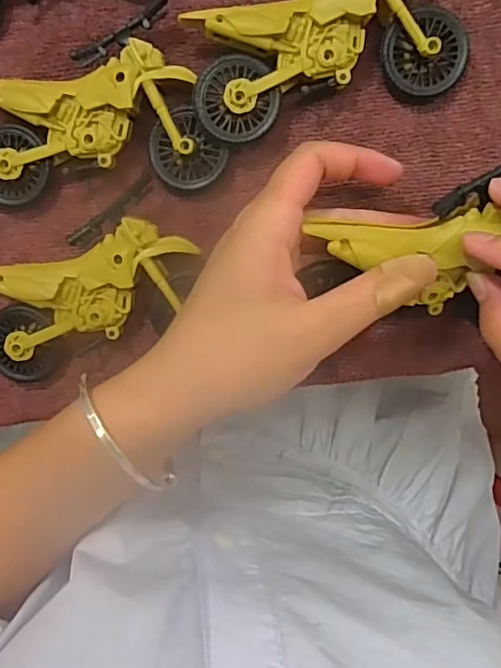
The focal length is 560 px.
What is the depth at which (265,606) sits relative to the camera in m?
0.22

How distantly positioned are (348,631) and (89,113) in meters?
0.23

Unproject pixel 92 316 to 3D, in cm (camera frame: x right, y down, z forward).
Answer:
(-7.3, -0.8, 25.4)

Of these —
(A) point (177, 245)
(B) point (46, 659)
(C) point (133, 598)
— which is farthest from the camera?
(A) point (177, 245)

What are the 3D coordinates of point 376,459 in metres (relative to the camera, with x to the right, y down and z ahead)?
(0.078, 0.078, 0.368)

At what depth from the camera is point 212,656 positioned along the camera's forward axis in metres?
0.20

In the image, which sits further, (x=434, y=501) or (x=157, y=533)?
(x=434, y=501)

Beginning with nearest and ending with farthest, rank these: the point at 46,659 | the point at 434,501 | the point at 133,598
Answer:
the point at 46,659, the point at 133,598, the point at 434,501

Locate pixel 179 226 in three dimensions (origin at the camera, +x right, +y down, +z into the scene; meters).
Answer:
(-0.034, -0.051, 0.263)

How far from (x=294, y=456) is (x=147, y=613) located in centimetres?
14.8

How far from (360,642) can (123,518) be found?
11.8 centimetres

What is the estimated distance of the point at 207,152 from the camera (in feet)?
0.83

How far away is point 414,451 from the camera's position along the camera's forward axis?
383 millimetres

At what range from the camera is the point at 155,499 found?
29.2 cm

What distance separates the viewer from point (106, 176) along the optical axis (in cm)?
26.1

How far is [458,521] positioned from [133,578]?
0.25 metres

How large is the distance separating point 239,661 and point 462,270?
0.17 metres

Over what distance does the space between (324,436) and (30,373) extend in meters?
0.18

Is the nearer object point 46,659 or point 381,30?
point 46,659

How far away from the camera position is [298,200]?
214mm

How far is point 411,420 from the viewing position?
38.5cm

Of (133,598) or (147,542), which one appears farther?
(147,542)

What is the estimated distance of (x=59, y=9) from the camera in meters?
0.24
